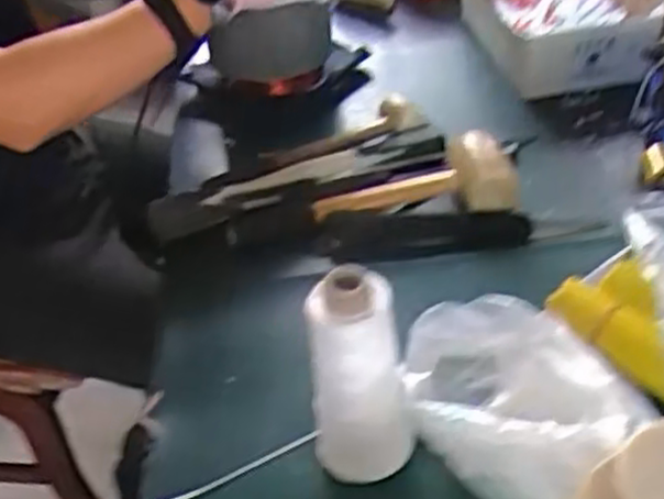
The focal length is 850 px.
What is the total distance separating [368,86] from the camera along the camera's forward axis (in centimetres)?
103.1

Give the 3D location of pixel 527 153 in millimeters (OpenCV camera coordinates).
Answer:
(207, -102, 894)

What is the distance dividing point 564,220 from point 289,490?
0.367 meters

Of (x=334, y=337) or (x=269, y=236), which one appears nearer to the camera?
(x=334, y=337)

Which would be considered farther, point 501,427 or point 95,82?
point 95,82

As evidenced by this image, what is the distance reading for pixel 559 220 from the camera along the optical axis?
31.60 inches

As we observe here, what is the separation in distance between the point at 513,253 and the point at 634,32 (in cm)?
32.1

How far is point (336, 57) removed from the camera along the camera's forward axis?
1.057m

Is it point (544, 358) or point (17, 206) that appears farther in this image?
point (17, 206)

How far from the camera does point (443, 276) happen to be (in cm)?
77.8

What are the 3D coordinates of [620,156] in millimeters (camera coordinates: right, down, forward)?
(302, -97, 880)

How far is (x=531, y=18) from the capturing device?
98.7 cm

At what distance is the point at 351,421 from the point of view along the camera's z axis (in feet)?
1.916

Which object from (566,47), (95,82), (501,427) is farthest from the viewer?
(566,47)

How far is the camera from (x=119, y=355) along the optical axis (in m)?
1.143

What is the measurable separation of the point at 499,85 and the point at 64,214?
1.929 ft

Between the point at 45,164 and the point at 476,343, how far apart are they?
0.726 metres

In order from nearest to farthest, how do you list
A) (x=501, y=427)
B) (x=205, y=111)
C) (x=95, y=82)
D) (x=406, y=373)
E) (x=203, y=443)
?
(x=501, y=427) → (x=406, y=373) → (x=203, y=443) → (x=95, y=82) → (x=205, y=111)

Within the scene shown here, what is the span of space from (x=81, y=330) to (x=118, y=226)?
14.7 centimetres

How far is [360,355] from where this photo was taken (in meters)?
0.540

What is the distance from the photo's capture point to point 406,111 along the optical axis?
0.905 m

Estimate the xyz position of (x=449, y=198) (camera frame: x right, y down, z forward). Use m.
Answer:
(0.113, -0.049, 0.815)

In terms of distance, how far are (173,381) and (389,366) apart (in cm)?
22.5
